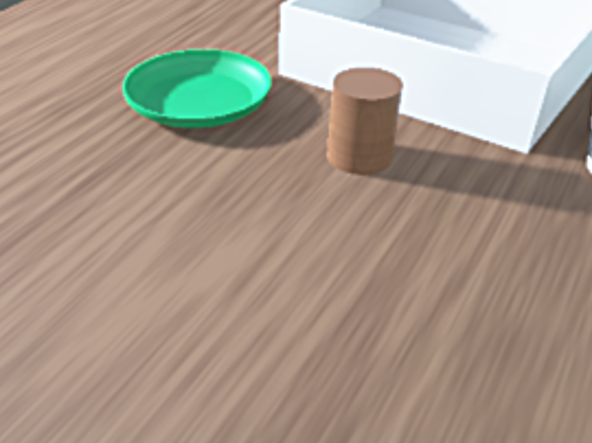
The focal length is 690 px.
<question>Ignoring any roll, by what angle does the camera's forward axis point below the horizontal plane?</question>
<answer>~38 deg</answer>
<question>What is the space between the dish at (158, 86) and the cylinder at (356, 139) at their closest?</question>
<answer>~2.0 inches</answer>
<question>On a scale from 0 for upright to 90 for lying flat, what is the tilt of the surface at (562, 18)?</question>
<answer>~0 deg</answer>
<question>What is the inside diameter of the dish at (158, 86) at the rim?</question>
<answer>~3.5 inches</answer>
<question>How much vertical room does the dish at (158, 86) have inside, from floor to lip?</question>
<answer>~0.5 inches</answer>
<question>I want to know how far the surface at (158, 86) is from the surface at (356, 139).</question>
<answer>~6.0 inches</answer>
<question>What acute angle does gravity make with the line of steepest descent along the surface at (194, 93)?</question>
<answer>~90 deg</answer>
